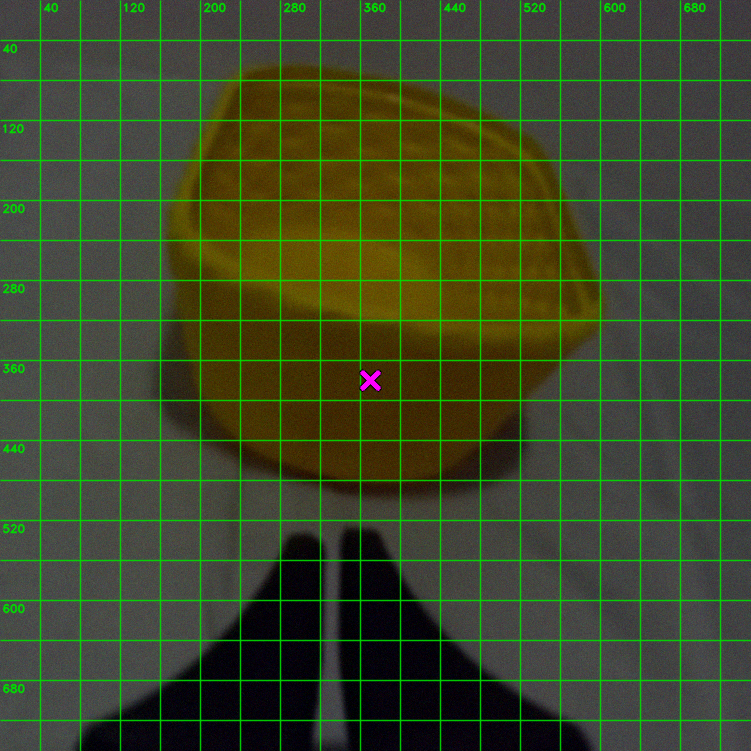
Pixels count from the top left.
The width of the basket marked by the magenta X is 6.4 inches.
